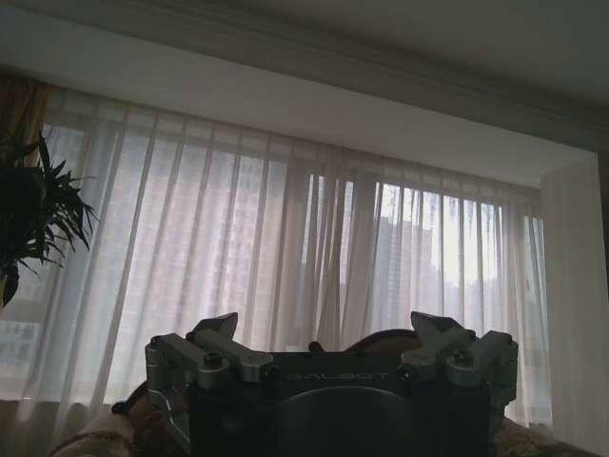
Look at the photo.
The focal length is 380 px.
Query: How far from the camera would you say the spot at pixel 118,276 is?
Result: The spot at pixel 118,276 appears at a camera distance of 2.26 metres.
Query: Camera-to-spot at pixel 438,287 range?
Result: Relative to the camera, the spot at pixel 438,287 sits at a depth of 2.82 metres.
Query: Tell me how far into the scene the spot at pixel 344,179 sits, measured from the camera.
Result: Relative to the camera, the spot at pixel 344,179 sits at a depth of 2.79 metres.
